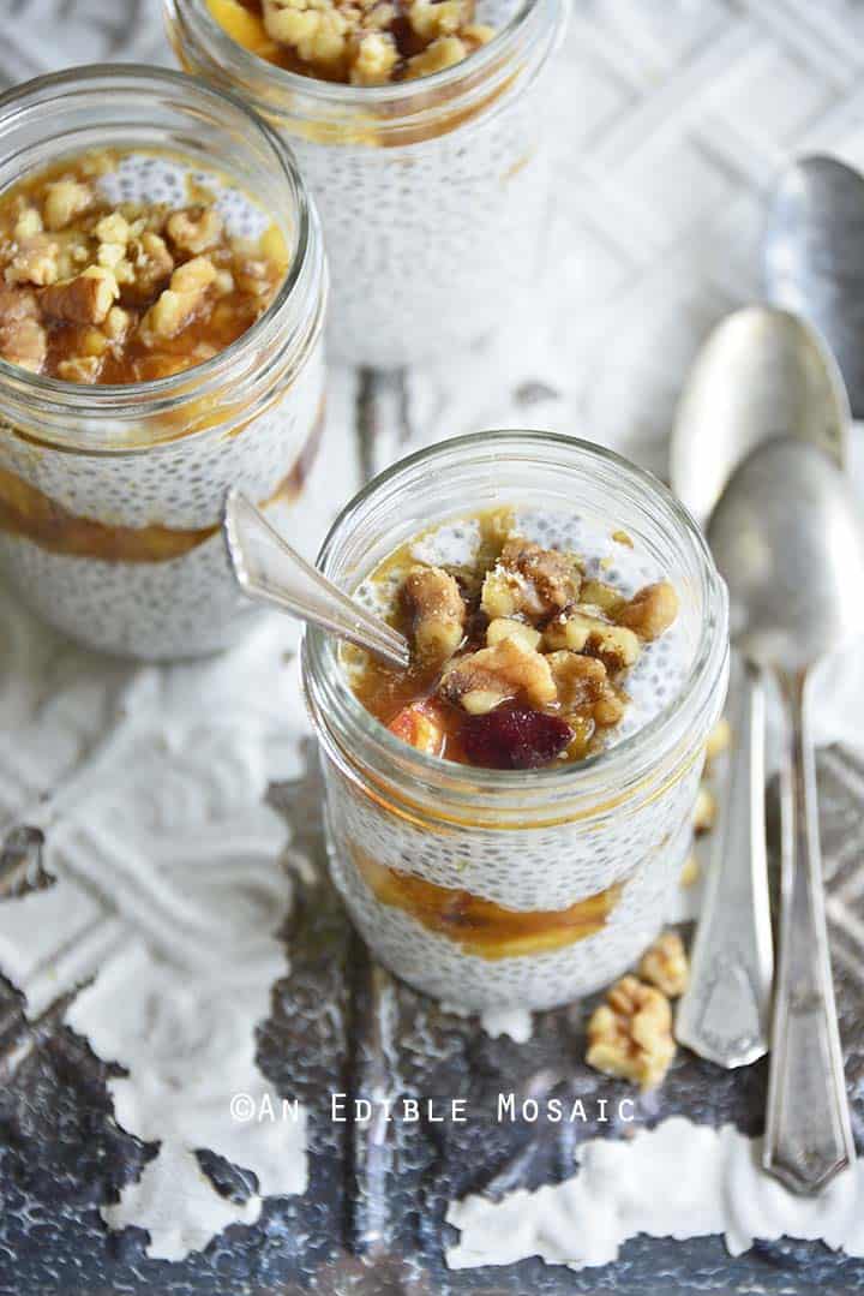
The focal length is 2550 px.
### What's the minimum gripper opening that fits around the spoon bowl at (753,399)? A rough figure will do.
~4cm

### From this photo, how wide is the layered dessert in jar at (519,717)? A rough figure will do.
~7cm

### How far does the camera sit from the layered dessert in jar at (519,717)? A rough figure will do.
~43cm

